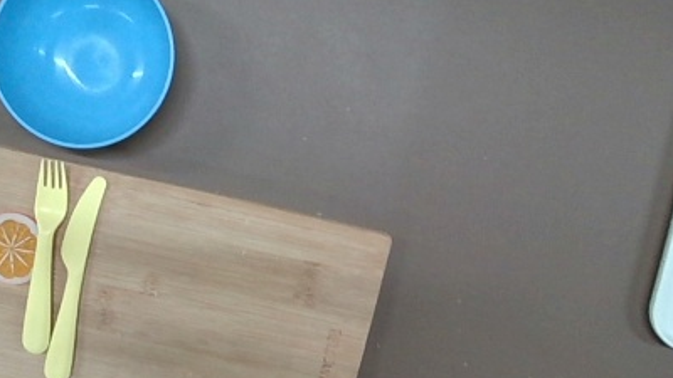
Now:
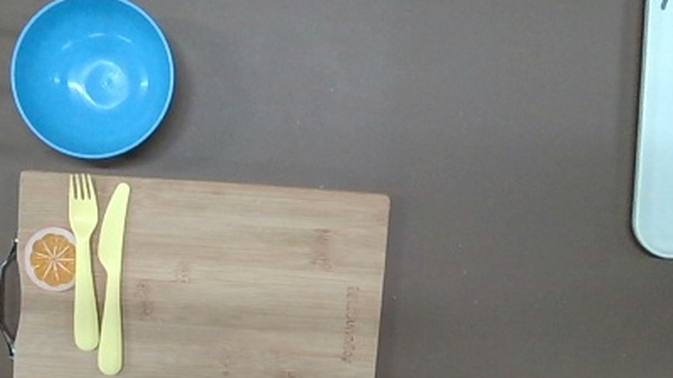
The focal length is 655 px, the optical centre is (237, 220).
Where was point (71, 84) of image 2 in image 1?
[57, 59]
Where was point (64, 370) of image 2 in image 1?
[7, 370]
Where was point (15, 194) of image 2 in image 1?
out of view
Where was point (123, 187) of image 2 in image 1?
[99, 181]
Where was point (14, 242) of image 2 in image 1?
out of view
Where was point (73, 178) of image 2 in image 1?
[44, 163]
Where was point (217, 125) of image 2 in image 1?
[215, 128]
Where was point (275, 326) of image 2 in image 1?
[243, 359]
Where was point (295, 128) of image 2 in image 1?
[300, 145]
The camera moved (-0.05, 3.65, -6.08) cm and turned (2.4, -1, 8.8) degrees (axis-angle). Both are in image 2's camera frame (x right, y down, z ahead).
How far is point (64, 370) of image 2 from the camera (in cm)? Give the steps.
In image 1: (7, 370)
Lens distortion: small
Corrected for the turn = (7, 370) rotated by (-2.4, 1, -8.8) degrees = (45, 431)
Parallax in y = 431 - 370 = 61 px
Pixels from centre = 431 - 220 = 211 px
Depth = (focal length · move down - pixels from centre · move ahead) / parallax = (655 · 3.65 - 211 · (-6.08)) / 61 = (2390.75 - (-1282.88)) / 61 = 3673.63 / 61 = 60.2 cm
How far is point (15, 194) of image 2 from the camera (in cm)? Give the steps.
In image 1: out of view, so can't triangulate
Depth ≈ 59.2 cm
